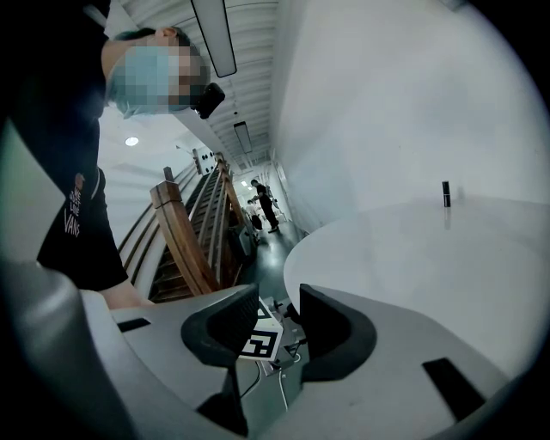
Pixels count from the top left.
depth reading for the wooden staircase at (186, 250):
75 cm
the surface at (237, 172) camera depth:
420 cm
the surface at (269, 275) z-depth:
170 cm
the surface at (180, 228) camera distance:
73 cm
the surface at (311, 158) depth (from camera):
128 cm
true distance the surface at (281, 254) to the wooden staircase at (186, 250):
168 cm
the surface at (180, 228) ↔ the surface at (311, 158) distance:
135 cm
